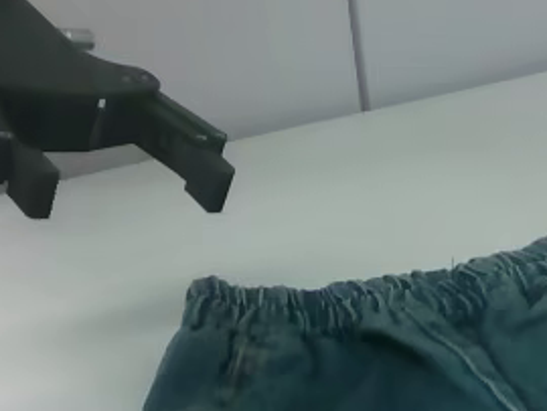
How far is the point at (x=177, y=86) from the waist at pixel (x=420, y=306)?
0.390 meters
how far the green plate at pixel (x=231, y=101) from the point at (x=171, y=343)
I'd need a view that shows the green plate, and this one doesn't.
Given the point at (x=408, y=175) and the point at (x=201, y=405), return the one closer to the camera.
the point at (x=201, y=405)
Kindly provide the distance between the point at (x=211, y=264) and the point at (x=7, y=254).
0.152 meters
